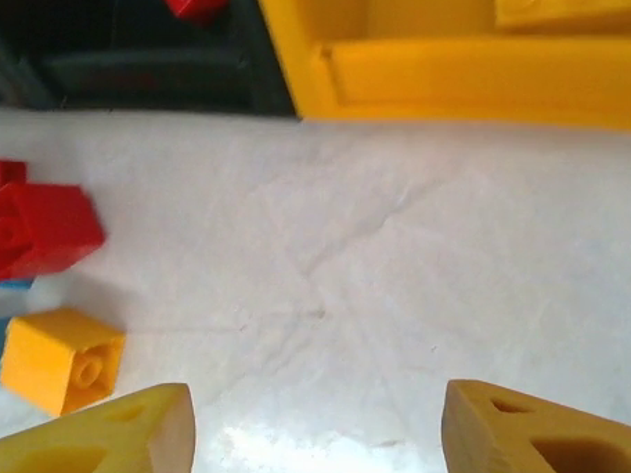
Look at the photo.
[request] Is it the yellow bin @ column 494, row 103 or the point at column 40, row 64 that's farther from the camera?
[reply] the point at column 40, row 64
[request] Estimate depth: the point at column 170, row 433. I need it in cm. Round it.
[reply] 8 cm
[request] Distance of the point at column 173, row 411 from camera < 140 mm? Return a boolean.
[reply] true
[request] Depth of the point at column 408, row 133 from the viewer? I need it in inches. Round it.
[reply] 8 in
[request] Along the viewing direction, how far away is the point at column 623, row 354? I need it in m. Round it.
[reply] 0.18 m
